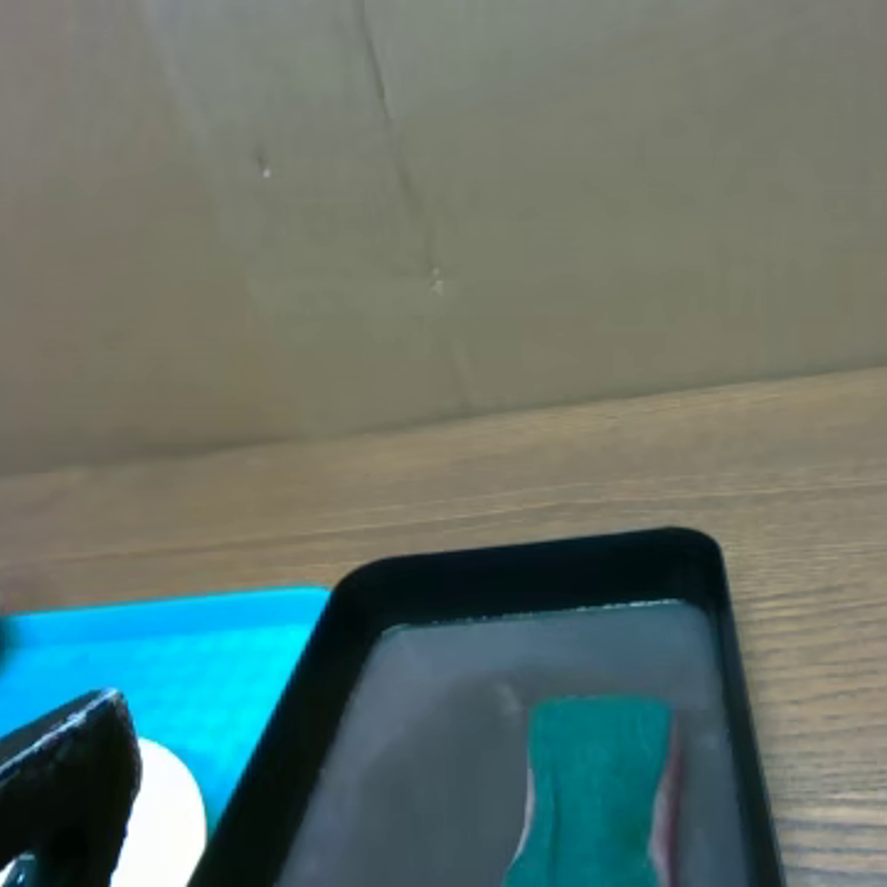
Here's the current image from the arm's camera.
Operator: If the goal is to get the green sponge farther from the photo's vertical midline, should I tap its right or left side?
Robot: left
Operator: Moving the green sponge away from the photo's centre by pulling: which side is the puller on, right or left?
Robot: right
